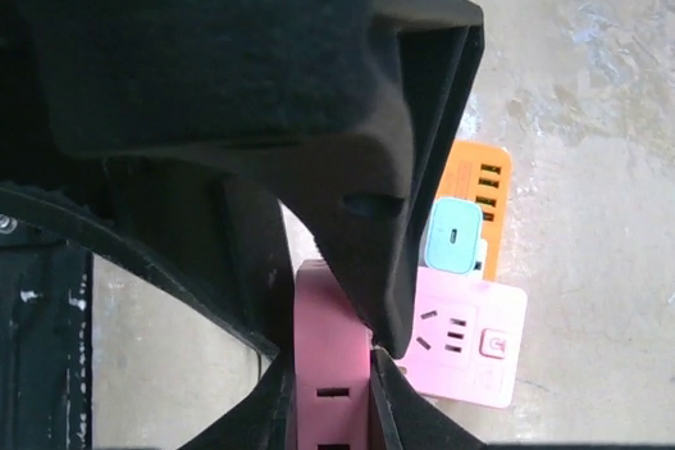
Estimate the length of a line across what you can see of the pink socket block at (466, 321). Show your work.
True size ≈ 5.7 cm
Edges: (451, 397), (475, 280)
Apparent size = √((475 - 451)² + (397 - 280)²) = 119 px
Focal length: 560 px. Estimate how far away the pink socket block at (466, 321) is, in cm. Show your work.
Depth = focal length × true size / apparent size = 560 × 5.7 / 119 = 26.8 cm
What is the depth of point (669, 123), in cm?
39.4
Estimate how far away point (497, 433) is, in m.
0.343
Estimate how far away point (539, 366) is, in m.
0.354
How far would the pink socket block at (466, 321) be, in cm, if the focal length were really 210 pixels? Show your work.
Depth = focal length × true size / apparent size = 210 × 5.7 / 119 = 10.1 cm
